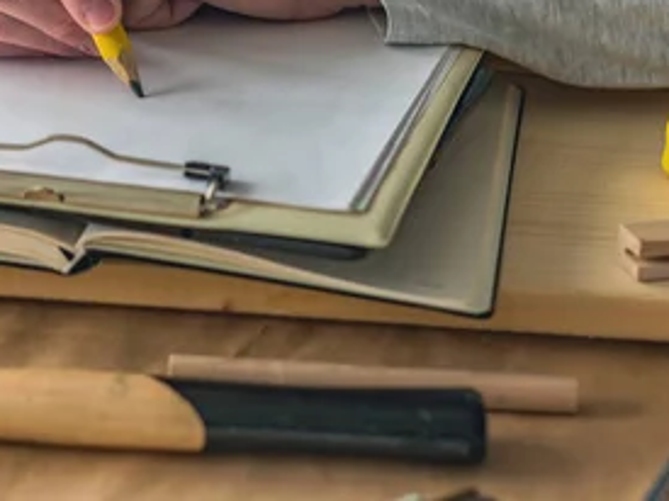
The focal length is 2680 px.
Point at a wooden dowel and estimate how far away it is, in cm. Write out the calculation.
Position in the image: (385, 380)
Opposite edges: (166, 366), (575, 395)
Apparent span = sqrt((575 - 166)**2 + (395 - 366)**2) = 410 px
Real span ~ 13.9 cm
Depth = focal length * real span / apparent span = 2680 * 13.9 / 410 = 90.9 cm
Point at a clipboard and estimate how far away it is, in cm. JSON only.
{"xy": [127, 200], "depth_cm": 95.5}
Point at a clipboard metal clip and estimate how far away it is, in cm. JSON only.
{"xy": [76, 188], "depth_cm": 96.1}
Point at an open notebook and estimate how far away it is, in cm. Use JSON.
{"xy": [62, 241], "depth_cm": 96.1}
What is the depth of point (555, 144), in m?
1.088
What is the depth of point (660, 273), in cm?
97.0
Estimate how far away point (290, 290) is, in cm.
96.4
